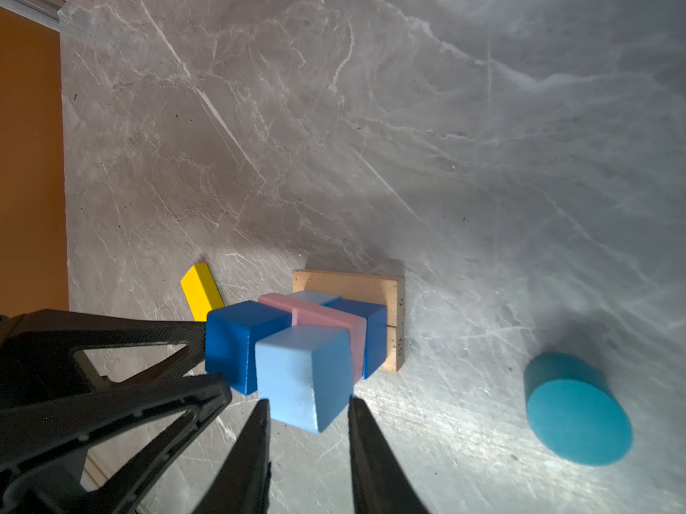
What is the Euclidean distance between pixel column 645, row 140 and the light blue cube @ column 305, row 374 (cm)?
About 16.1 cm
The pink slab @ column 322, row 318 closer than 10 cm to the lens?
No
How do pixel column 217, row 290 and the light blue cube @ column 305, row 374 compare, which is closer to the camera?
The light blue cube @ column 305, row 374
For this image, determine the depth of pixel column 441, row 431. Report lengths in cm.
About 17.5 cm
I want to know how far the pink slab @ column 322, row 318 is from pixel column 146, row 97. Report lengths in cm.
About 34.9 cm
